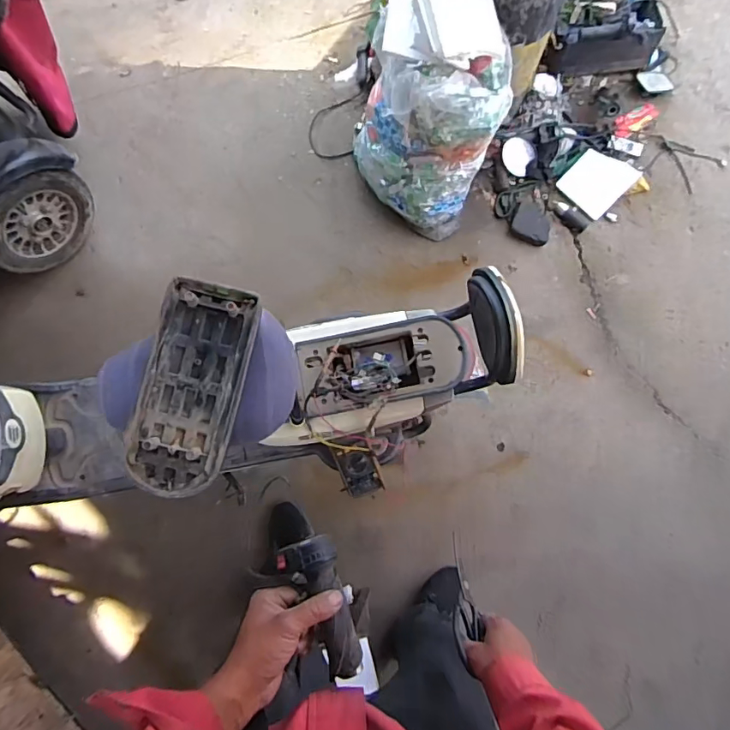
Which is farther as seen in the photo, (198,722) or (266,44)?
(266,44)

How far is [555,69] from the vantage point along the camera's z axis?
4.940 feet

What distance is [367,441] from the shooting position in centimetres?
105.6

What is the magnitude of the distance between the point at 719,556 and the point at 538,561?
0.481 metres

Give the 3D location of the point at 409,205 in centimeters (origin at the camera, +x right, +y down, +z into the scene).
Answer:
(12.8, -46.5, 141.8)

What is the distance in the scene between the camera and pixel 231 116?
1.627 m

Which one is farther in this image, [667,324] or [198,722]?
[667,324]

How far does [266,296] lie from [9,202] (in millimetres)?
708

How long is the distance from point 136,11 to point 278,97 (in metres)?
0.587

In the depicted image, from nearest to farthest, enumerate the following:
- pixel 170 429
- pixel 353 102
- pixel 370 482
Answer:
pixel 170 429
pixel 370 482
pixel 353 102

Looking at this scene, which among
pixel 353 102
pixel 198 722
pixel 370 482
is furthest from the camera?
pixel 353 102

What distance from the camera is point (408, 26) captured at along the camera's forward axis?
1.079 m

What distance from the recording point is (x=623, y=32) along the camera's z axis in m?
1.381

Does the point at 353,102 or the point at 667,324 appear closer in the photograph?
the point at 667,324

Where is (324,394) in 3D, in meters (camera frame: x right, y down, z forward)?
(-0.075, 0.054, 0.897)

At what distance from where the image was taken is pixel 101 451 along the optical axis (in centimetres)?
109.2

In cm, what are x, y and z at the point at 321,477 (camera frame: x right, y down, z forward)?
(-12.5, 32.5, 140.4)

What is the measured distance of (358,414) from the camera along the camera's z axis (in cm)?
89.2

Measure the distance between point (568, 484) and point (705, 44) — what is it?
4.661ft

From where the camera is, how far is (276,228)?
1.582 metres

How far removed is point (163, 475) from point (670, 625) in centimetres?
132.6

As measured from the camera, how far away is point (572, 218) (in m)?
1.483

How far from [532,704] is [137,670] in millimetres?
1170
